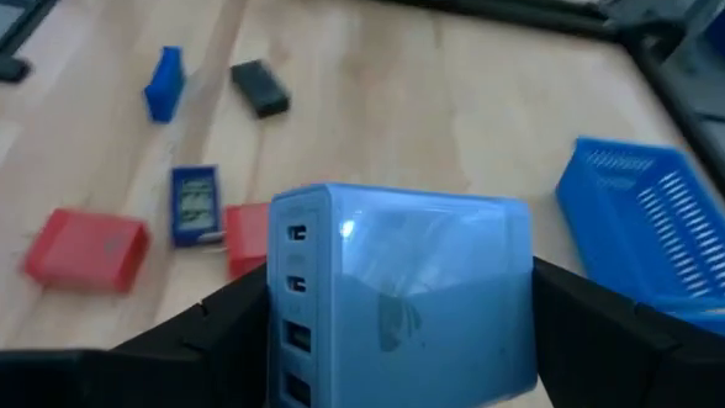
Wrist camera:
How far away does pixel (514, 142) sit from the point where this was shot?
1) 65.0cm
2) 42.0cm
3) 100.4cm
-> 2)
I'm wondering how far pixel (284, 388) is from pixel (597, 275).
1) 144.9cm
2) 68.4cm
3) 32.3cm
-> 3)
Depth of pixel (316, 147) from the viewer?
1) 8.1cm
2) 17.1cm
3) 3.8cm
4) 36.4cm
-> 4)
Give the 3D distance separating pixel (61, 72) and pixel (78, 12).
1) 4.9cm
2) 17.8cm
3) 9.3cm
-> 3)
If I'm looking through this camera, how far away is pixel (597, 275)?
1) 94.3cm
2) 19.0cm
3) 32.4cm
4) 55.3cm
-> 3)
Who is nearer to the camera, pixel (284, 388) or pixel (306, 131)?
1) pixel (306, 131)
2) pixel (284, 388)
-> 2)
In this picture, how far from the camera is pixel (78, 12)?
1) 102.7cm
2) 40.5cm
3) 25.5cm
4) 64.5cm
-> 2)
